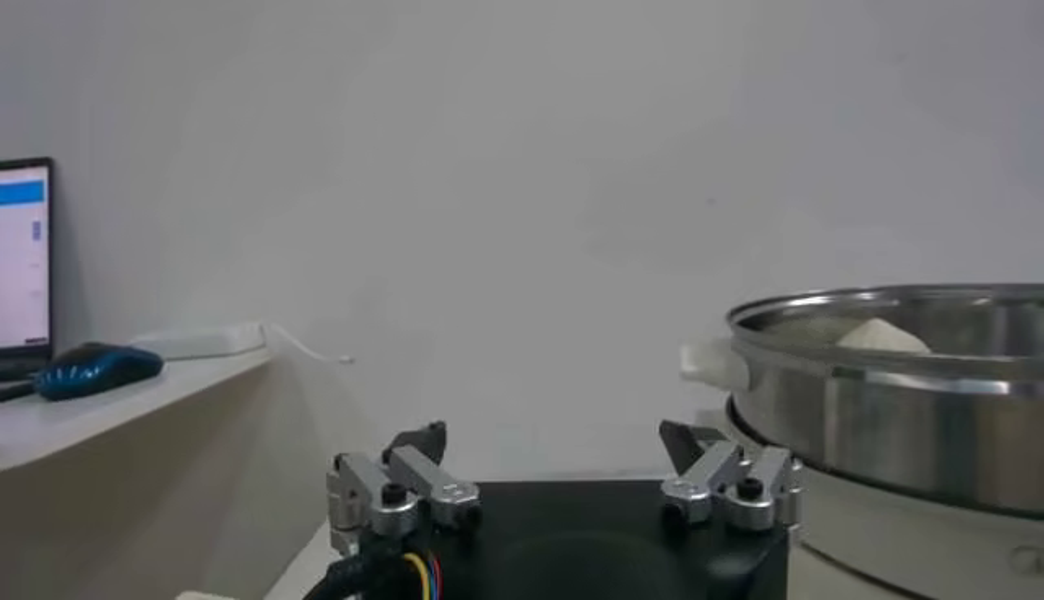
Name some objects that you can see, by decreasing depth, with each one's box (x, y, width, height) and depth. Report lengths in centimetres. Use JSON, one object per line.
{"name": "laptop", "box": [0, 158, 54, 228], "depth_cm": 61.7}
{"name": "white power strip", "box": [130, 323, 136, 37], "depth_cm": 58.7}
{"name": "blue computer mouse", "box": [34, 342, 129, 57], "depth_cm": 43.6}
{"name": "stainless steel steamer pot", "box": [728, 284, 316, 234], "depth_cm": 24.4}

